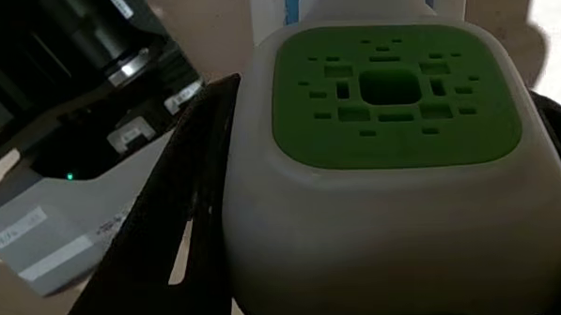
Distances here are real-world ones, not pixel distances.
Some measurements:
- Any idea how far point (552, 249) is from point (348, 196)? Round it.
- 3 centimetres
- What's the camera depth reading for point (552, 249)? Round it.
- 8 centimetres
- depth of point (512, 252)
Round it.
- 8 centimetres
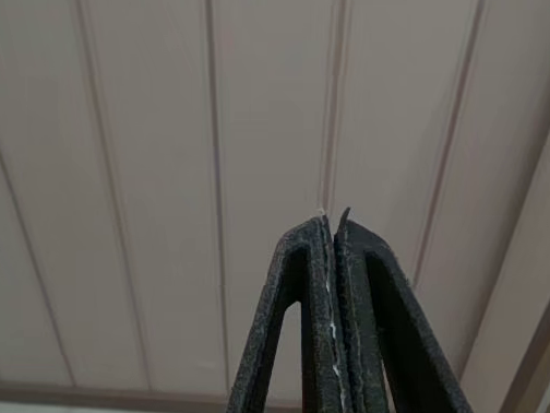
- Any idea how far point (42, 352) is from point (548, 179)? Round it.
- 71 centimetres
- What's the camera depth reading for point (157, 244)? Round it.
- 84 centimetres
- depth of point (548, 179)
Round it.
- 66 centimetres
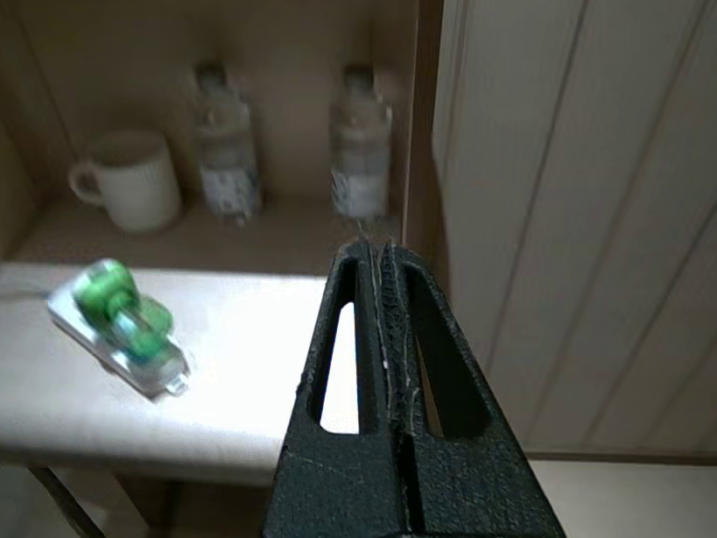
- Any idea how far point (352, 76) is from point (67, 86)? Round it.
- 32 centimetres
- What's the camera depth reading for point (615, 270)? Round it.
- 77 centimetres
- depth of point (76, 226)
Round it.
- 70 centimetres
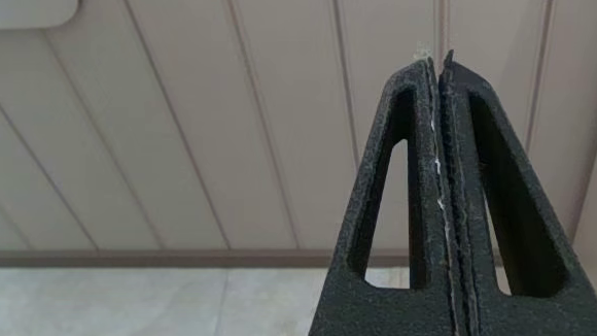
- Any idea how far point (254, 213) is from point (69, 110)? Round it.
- 31 centimetres
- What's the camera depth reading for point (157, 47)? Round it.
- 82 centimetres
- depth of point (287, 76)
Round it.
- 83 centimetres
